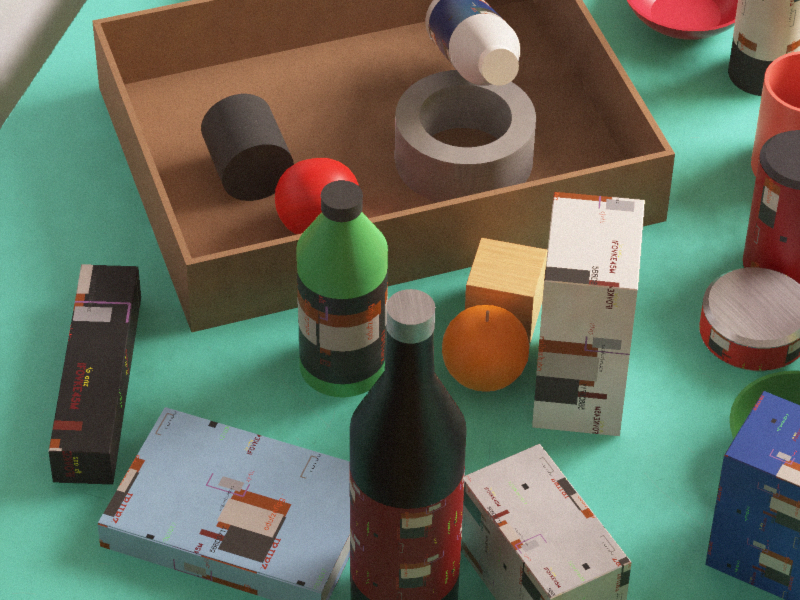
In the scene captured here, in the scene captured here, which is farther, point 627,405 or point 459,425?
point 627,405

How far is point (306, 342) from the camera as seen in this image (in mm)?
1812

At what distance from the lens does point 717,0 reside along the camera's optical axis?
2157 mm

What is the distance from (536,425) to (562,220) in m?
0.168

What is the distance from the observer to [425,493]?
5.130 feet

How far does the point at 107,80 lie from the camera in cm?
201.4

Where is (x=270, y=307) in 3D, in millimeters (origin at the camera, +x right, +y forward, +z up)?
(-101, 1890, -6)

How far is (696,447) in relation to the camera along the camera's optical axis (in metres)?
1.807

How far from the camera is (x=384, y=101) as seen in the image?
206.3 cm

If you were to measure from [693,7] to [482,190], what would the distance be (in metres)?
0.320

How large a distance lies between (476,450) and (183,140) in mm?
409

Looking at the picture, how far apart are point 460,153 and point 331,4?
222 mm

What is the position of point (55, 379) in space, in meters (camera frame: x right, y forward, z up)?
(-0.263, 1.846, -0.061)

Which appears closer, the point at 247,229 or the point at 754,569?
the point at 754,569

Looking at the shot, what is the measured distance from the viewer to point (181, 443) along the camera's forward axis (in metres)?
1.769

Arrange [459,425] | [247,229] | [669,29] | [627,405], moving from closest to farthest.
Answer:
1. [459,425]
2. [627,405]
3. [247,229]
4. [669,29]

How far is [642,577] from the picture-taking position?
1.723 metres

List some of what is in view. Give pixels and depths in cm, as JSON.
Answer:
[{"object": "bottle", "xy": [342, 295], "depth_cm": 175.5}]
